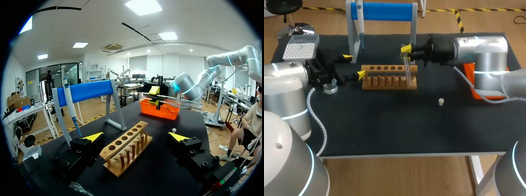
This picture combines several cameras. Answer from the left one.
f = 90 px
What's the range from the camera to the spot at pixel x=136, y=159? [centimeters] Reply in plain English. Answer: The depth of the spot at pixel x=136, y=159 is 27.3cm.
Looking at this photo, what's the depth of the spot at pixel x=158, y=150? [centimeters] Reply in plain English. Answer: In camera coordinates, the spot at pixel x=158, y=150 has a depth of 31.1cm.
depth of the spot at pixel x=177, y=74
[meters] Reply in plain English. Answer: The camera is separated from the spot at pixel x=177, y=74 by 4.452m.
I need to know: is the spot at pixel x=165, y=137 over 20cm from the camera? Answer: yes
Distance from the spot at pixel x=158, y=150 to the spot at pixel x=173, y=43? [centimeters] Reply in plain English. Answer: The estimated distance from the spot at pixel x=158, y=150 to the spot at pixel x=173, y=43 is 401.5cm.
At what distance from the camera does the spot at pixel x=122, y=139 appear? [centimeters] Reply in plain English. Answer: The spot at pixel x=122, y=139 lies at roughly 28.5cm from the camera.
